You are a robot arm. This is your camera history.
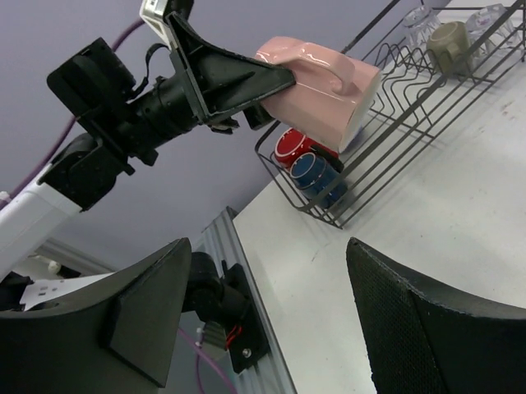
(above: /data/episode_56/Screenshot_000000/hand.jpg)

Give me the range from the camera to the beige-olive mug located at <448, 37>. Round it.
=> 47 centimetres
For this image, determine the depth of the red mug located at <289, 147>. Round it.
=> 55 centimetres
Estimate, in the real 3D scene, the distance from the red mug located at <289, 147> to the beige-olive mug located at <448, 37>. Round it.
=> 29 centimetres
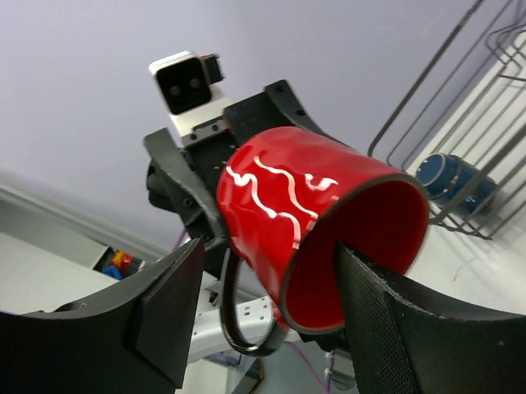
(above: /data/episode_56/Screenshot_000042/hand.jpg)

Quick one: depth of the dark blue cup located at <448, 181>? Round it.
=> 39 centimetres
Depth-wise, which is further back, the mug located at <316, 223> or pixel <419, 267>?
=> pixel <419, 267>
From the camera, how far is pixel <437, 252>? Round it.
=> 47 centimetres
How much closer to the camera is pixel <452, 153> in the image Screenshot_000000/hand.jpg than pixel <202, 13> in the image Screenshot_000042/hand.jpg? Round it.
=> 8 centimetres
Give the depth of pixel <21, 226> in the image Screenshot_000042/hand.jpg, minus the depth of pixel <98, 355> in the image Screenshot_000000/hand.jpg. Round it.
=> 261 centimetres
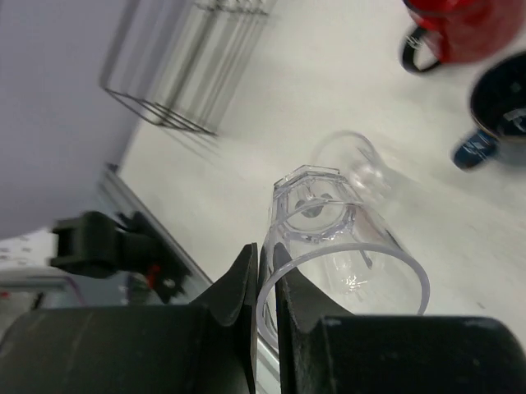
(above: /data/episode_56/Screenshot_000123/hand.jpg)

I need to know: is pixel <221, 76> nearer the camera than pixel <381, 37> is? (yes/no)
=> no
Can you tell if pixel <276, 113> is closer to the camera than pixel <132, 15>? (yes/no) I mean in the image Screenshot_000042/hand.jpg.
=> yes
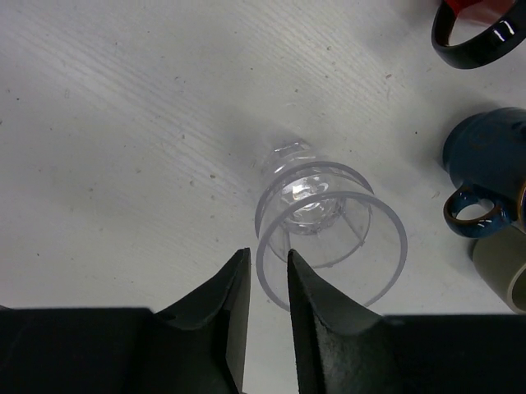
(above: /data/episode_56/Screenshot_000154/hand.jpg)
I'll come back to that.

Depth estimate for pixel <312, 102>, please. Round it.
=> 21 centimetres
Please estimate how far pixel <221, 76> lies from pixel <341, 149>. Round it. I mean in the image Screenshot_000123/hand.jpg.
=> 27 centimetres
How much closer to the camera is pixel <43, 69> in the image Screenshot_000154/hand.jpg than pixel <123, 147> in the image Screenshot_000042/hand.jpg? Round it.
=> 47 centimetres
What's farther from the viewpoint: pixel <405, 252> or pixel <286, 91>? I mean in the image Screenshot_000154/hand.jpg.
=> pixel <405, 252>
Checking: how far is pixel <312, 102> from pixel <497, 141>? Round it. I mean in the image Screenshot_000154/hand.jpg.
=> 11 centimetres
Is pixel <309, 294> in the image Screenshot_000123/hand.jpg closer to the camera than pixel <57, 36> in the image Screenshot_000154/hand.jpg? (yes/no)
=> yes
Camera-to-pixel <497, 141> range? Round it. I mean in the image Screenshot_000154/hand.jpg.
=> 18 centimetres
